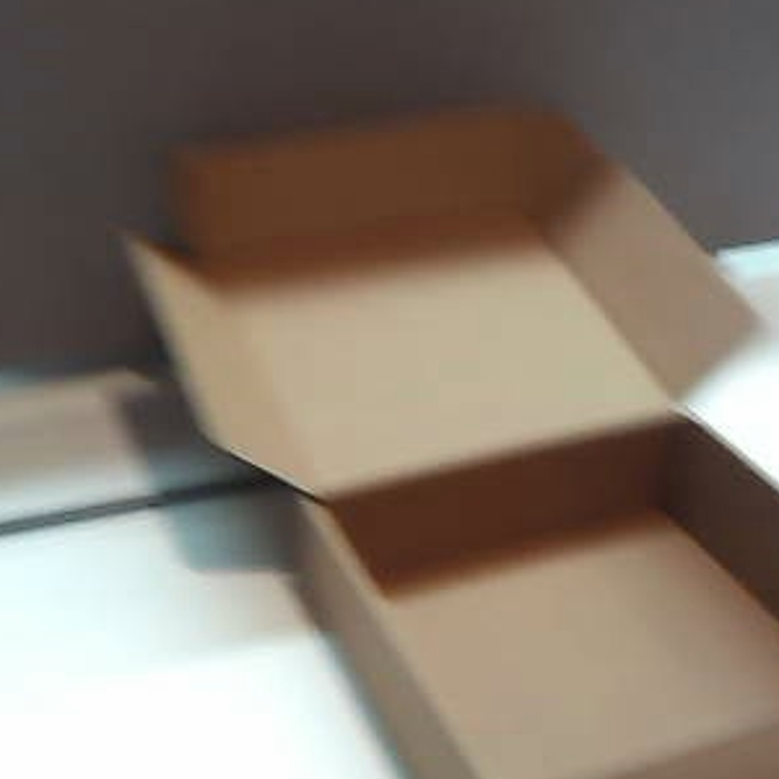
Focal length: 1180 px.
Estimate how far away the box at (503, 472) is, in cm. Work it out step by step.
Actual size ~ 25.9 cm
Endpoints: (310, 585), (752, 327)
Size in pixels = sqrt((752 - 310)**2 + (585 - 327)**2) = 512 px
Depth = focal length * actual size / size in pixels = 1180 * 25.9 / 512 = 59.7 cm
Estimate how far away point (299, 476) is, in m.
0.542
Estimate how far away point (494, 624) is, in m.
0.555
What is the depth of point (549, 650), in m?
0.542
